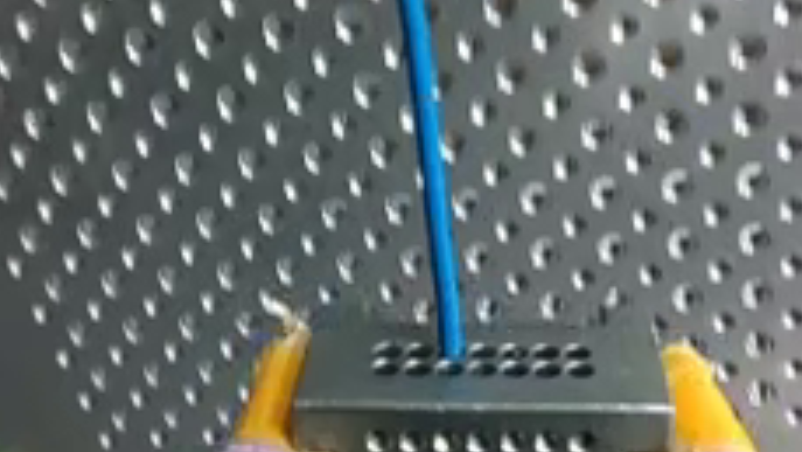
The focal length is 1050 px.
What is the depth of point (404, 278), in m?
0.324
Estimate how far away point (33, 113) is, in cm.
30.8
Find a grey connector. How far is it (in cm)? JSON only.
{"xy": [478, 380], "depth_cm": 11.9}
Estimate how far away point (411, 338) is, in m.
0.126
